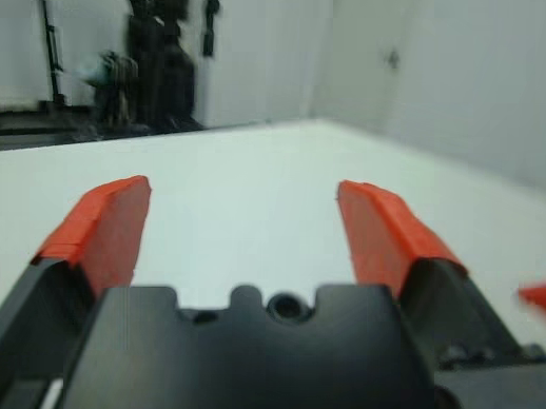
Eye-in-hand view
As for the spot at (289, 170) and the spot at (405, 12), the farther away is the spot at (405, 12).
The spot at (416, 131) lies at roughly 8.7 ft from the camera.
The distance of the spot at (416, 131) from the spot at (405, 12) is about 3.0 ft.
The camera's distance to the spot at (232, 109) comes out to 10.3 ft.
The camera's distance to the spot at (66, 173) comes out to 1.3 ft.
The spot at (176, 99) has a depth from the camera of 6.0 ft.
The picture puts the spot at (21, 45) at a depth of 6.5 ft.
